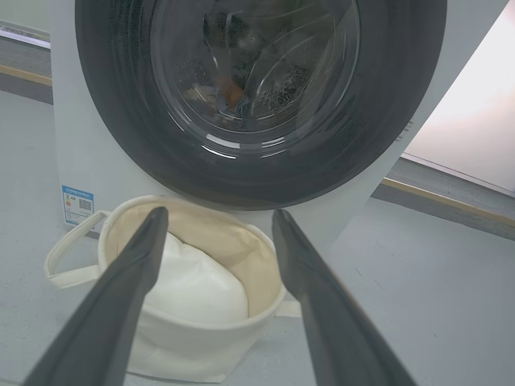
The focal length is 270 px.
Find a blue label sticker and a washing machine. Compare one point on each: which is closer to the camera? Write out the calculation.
Blue label sticker: at (79, 200), depth: about 58.2 cm
Washing machine: at (267, 132), depth: about 48.7 cm
Compare the depths: 48.7 < 58.2
Answer: washing machine
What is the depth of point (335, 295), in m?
0.063
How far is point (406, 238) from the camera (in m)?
1.010
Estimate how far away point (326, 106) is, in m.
0.428
